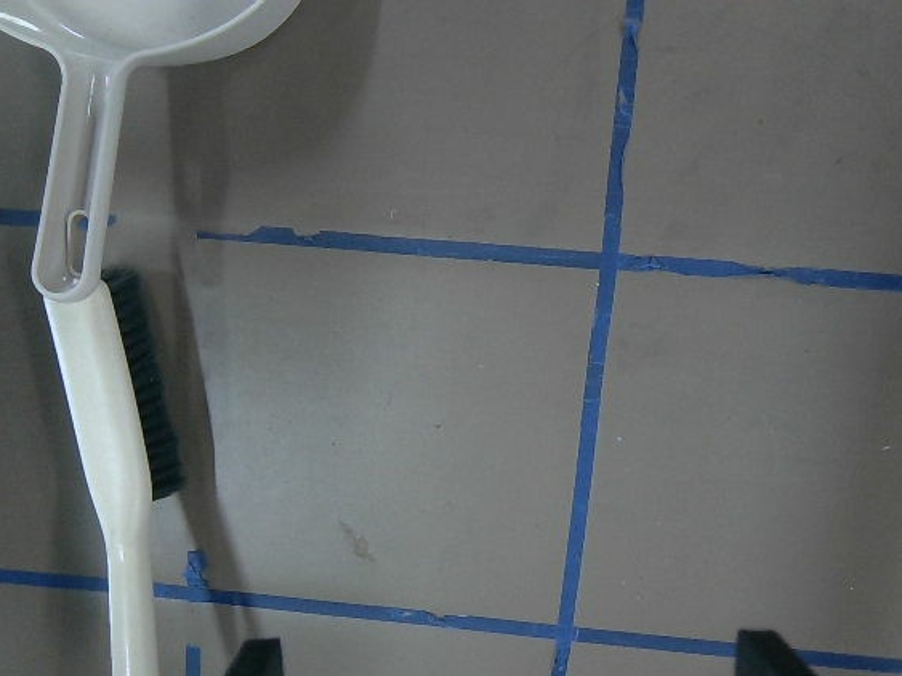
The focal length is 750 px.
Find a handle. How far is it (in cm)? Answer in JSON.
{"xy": [80, 177], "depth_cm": 38.2}
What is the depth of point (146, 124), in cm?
44.5
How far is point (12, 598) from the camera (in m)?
0.504
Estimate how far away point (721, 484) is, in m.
0.460
